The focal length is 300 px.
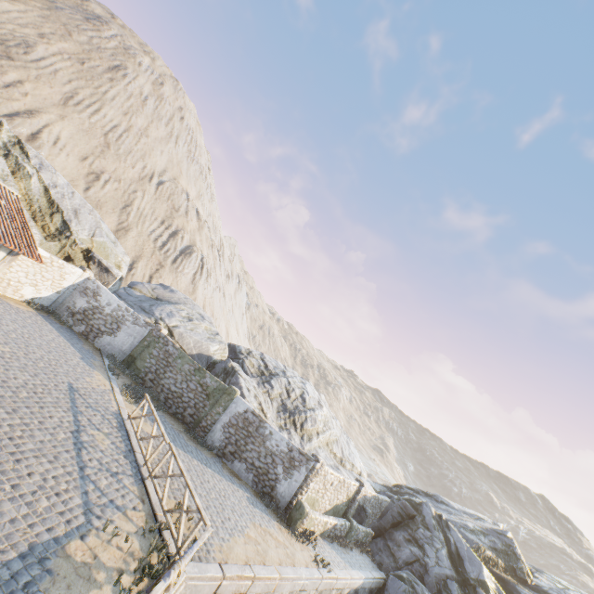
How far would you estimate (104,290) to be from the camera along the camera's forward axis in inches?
744

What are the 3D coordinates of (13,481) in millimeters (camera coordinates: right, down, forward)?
(-6291, 4088, 6590)

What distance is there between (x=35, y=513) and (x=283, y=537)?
10194 millimetres

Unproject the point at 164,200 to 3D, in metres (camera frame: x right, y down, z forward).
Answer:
(-23.62, -17.32, 53.03)

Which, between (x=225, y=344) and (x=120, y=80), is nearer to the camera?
(x=225, y=344)

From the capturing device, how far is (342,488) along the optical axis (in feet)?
59.4

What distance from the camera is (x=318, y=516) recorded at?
15586 millimetres

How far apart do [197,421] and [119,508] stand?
881 cm

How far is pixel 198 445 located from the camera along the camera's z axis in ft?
51.0

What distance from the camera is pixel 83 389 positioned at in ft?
40.7

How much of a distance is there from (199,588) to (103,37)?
265 feet

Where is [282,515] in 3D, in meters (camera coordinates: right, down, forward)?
(-0.71, 10.84, 14.73)

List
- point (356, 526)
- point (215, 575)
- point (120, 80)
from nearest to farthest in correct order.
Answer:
point (215, 575) < point (356, 526) < point (120, 80)

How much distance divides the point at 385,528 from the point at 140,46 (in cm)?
9686

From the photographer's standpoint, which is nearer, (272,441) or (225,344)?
(272,441)

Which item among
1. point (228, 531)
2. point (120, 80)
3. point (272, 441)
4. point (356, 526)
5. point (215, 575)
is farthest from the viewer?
point (120, 80)

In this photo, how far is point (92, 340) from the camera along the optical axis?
1822 cm

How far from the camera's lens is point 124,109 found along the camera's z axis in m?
52.0

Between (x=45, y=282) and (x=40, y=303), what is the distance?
1.49 meters

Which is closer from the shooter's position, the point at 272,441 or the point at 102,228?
the point at 272,441

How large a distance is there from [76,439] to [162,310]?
43.1 feet

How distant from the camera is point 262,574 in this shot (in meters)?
9.48

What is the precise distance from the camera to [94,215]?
22.3 meters
